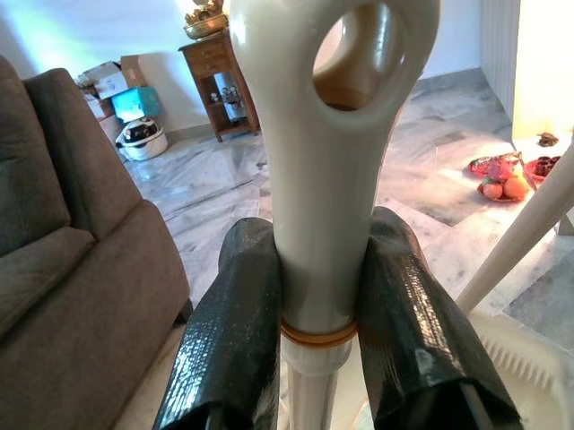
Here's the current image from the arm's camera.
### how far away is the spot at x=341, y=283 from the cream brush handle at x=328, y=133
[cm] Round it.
4 centimetres.

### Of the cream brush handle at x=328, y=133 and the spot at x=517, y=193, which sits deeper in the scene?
The spot at x=517, y=193.

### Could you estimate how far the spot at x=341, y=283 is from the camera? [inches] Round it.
3 inches.

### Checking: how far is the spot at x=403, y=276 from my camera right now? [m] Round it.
0.07 metres.

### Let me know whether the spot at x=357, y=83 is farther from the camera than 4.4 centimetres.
Yes.

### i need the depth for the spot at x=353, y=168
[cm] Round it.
7 centimetres.

